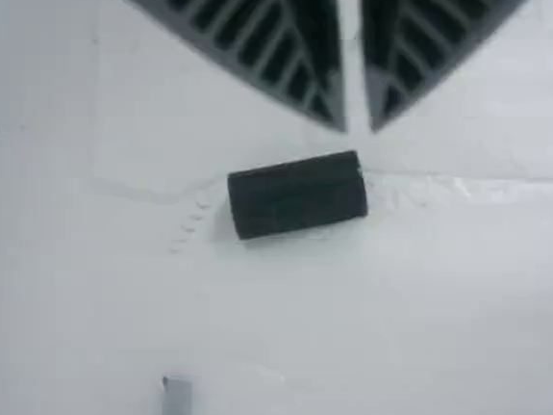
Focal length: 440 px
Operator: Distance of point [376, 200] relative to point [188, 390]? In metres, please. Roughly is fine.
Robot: They're about 0.16 m apart.
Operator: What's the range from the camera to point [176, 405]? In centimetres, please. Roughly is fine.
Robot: Approximately 27 cm.
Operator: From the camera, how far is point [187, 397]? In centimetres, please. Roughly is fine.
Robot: 27 cm or so.
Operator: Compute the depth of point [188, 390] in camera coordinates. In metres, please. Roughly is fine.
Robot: Point [188, 390] sits about 0.27 m away.
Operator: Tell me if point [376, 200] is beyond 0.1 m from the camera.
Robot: yes
